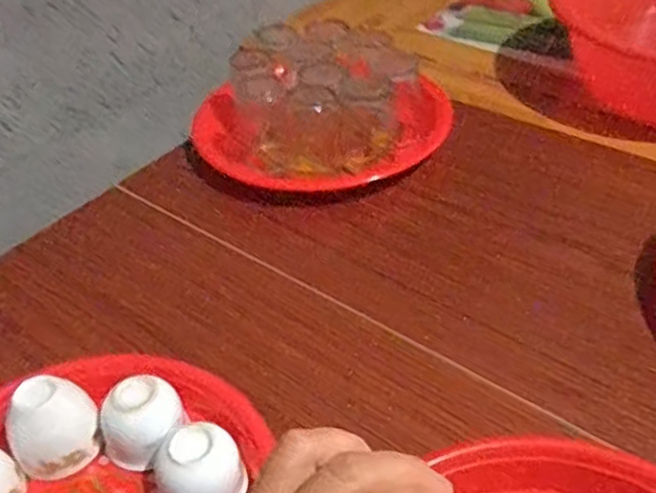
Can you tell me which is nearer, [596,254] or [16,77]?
[596,254]

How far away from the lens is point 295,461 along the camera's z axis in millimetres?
258

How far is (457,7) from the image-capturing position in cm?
104.2

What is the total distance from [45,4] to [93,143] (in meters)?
0.18

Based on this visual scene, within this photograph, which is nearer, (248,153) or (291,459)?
(291,459)

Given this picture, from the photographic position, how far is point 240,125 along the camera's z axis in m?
0.73

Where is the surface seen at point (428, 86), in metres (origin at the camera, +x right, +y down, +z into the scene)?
(0.103, -0.162, 0.701)

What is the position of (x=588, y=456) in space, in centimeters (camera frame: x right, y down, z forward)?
(14.8, 11.9, 39.1)

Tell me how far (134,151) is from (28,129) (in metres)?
0.14

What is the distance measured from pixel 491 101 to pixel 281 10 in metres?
0.38

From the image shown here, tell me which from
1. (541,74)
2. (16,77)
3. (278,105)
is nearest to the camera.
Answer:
(278,105)

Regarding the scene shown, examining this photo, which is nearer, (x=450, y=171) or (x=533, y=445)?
(x=533, y=445)

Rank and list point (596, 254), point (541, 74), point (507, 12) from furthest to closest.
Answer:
point (507, 12) → point (541, 74) → point (596, 254)

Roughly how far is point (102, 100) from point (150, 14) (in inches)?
4.91

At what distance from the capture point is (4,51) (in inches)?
29.76

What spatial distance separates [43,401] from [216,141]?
35.0cm

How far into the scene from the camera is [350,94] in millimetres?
635

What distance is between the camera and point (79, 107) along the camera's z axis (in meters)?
0.85

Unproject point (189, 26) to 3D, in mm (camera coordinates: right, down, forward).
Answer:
(-184, -293, 917)

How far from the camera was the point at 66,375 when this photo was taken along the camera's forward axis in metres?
0.48

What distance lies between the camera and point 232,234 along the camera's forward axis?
62.0cm

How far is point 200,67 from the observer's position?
957 millimetres

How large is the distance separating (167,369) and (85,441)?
72 millimetres
